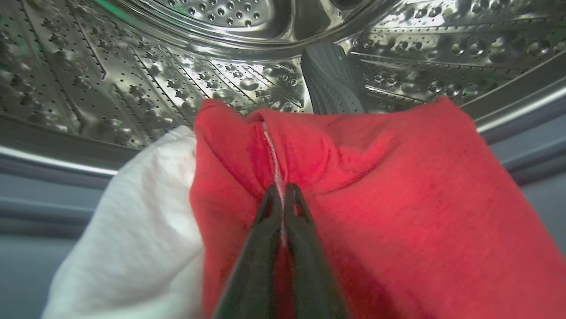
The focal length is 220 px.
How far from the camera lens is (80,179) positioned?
0.125 m

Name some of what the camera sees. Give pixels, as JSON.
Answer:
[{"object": "clothes", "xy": [353, 199]}, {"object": "drum", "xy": [132, 88]}]
